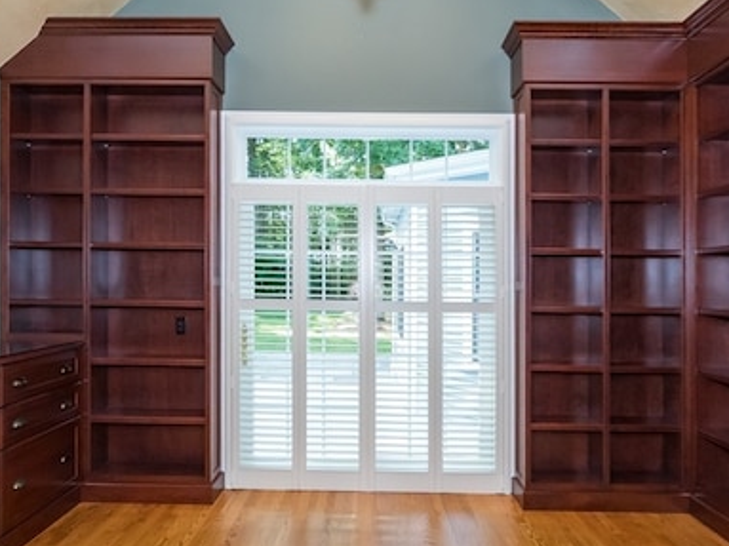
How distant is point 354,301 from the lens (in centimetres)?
388

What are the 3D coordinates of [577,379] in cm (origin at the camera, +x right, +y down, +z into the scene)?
(134, 67, 390)

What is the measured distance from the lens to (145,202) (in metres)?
3.94

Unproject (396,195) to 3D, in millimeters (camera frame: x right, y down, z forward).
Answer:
(202, -486, 3858)

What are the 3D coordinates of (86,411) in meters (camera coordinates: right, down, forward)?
(-1.63, 0.82, 3.69)

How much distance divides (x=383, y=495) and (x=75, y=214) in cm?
260

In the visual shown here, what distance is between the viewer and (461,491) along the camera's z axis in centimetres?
385

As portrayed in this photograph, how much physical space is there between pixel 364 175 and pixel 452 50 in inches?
37.9

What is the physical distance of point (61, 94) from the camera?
12.8 feet

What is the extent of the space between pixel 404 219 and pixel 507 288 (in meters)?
0.76

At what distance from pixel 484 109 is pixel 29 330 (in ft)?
10.3

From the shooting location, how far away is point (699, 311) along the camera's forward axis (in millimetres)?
3534

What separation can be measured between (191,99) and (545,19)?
7.47 feet

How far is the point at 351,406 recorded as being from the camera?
12.8 feet

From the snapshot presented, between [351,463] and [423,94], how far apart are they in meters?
2.36

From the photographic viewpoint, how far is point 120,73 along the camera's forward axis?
3.65m

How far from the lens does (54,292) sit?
3960mm

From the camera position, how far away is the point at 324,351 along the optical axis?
3.90m
